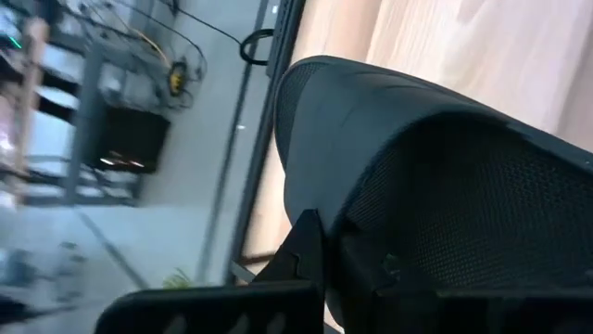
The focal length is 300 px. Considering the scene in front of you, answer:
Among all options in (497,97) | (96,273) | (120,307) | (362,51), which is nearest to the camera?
(120,307)

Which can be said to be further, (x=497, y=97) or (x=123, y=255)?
(x=123, y=255)

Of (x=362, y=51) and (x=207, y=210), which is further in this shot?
(x=207, y=210)

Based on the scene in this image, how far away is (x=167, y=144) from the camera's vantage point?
244.6 cm

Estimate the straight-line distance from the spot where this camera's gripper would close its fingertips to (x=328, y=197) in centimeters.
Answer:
1.8

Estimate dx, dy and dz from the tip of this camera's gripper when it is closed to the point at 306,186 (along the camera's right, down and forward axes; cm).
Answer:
(-0.7, -1.3, 0.4)

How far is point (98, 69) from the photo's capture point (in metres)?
2.178

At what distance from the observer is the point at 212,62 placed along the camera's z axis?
2169 mm

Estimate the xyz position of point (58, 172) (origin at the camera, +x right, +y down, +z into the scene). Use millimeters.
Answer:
(-1897, 13, 2341)

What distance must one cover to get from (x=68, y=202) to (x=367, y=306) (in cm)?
284.4

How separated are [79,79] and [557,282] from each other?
8.981 feet

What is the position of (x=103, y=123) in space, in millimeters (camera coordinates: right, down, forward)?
(-1398, -332, 2123)

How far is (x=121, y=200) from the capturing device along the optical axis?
2.606 meters

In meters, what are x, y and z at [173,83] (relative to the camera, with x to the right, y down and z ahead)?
(-1.010, -0.703, 2.404)

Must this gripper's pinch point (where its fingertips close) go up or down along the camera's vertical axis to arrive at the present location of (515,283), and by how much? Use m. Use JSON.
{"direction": "down", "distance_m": 0.025}

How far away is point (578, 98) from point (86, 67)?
2659mm

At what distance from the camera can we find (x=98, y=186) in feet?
8.272

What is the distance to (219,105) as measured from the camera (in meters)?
2.084

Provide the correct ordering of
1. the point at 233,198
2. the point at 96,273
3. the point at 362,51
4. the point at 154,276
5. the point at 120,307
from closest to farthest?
the point at 120,307 < the point at 362,51 < the point at 233,198 < the point at 154,276 < the point at 96,273

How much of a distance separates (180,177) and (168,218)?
349mm

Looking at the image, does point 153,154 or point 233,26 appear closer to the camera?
point 233,26

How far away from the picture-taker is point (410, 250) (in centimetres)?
13.7

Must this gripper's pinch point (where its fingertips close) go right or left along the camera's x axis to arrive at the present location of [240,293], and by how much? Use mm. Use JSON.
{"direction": "left", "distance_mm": 17}

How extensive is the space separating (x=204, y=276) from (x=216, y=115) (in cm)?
111.2

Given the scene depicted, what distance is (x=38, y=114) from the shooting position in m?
2.108

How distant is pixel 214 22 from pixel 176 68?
1.667 feet

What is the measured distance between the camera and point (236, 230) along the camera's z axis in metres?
0.514
